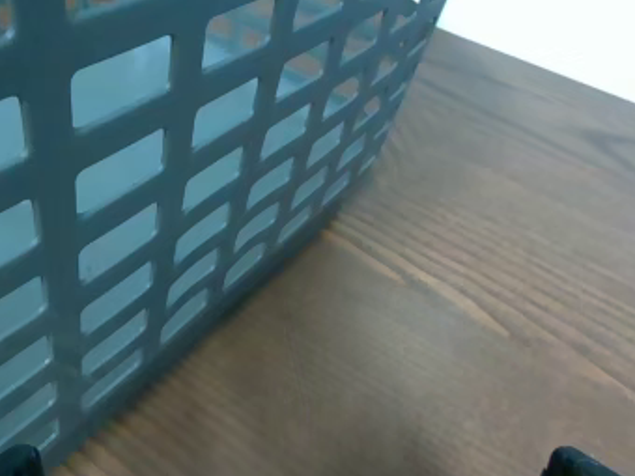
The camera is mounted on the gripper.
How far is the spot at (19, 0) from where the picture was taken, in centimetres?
The spot at (19, 0) lies at roughly 8.9 centimetres from the camera.
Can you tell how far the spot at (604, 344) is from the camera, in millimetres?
From the lens, the spot at (604, 344) is about 324 millimetres away.
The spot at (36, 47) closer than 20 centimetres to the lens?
yes
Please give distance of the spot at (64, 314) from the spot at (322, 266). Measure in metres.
In the real scene, the spot at (64, 314) and the spot at (322, 266) are separated by 0.193 metres, point to point.
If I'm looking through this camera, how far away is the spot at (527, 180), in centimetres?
The spot at (527, 180) lies at roughly 42.6 centimetres from the camera.
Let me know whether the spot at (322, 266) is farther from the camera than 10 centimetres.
yes
